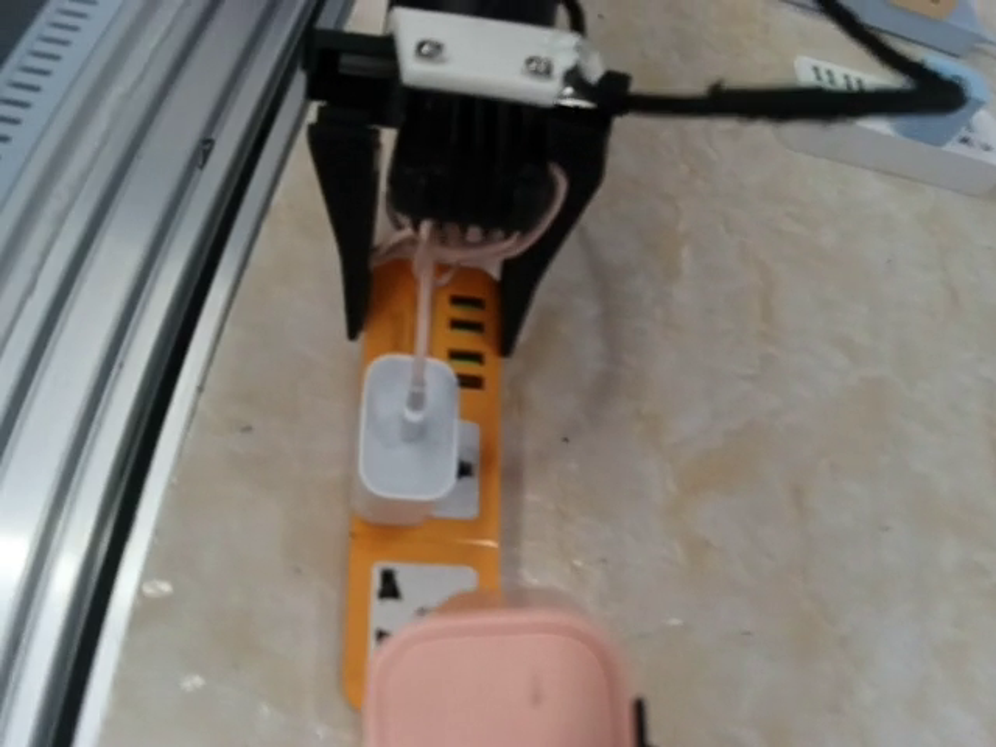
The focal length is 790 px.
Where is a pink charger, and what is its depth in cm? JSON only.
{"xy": [495, 669], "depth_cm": 7.7}
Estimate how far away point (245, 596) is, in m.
0.265
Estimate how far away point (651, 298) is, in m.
0.359
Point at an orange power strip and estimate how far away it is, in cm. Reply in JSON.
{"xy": [464, 312], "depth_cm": 28.7}
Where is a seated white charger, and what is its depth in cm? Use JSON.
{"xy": [406, 473], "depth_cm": 21.9}
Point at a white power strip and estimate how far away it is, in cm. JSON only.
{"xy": [959, 167], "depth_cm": 43.1}
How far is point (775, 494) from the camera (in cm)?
32.8
